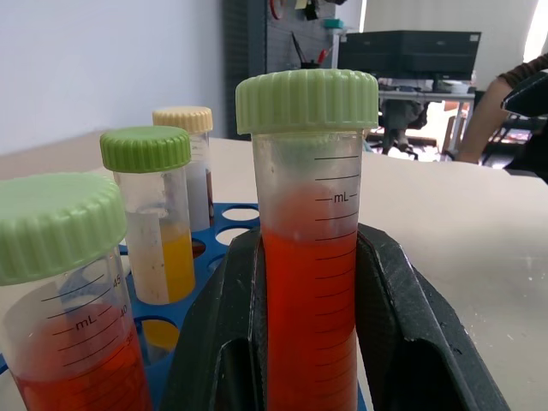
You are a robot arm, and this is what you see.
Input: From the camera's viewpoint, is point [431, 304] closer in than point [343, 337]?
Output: Yes
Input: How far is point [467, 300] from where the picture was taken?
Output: Around 0.23 metres
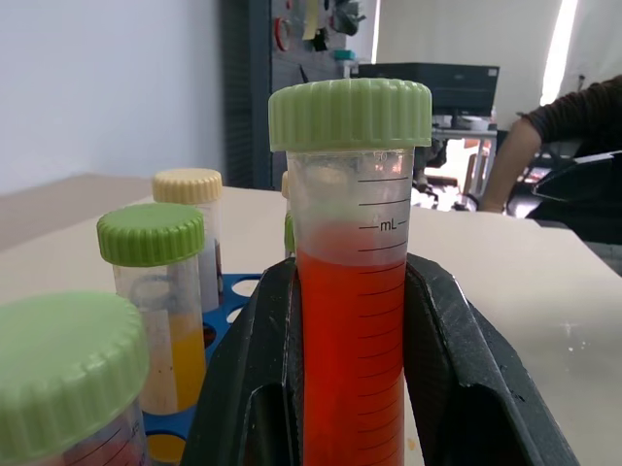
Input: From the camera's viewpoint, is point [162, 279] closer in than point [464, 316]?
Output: No
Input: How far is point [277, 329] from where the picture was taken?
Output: Around 0.07 metres
